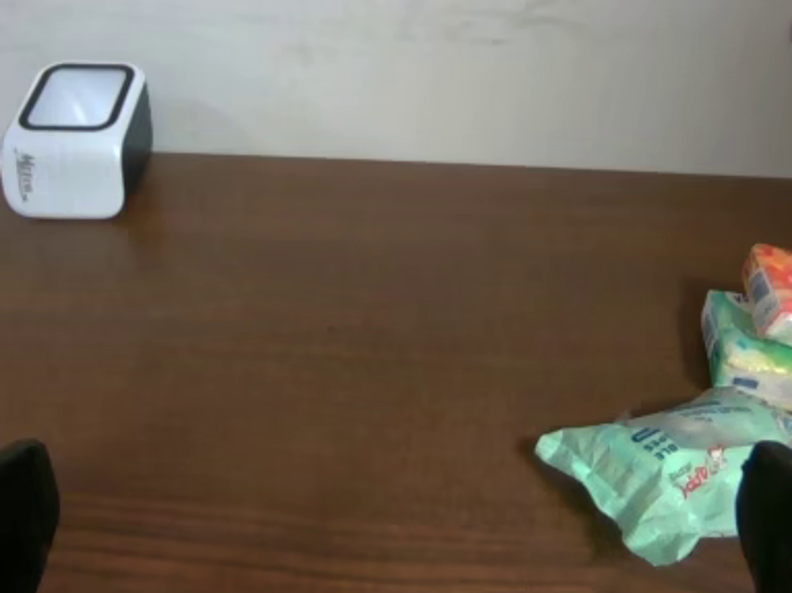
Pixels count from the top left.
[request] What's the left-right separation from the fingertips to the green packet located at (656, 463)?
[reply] Right: 10.7cm
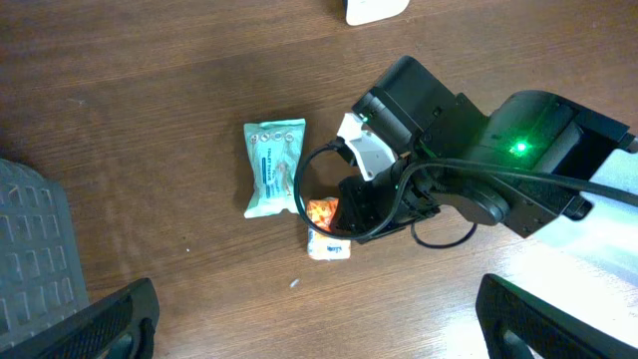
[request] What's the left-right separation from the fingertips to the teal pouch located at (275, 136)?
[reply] Left: 5.5cm
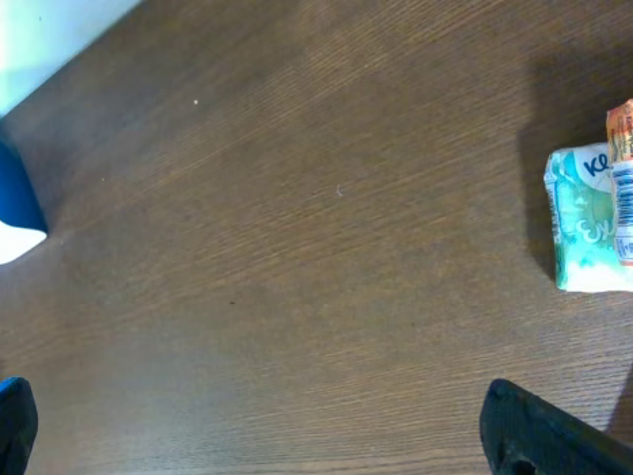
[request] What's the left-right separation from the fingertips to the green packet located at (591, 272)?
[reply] Right: 17.1cm
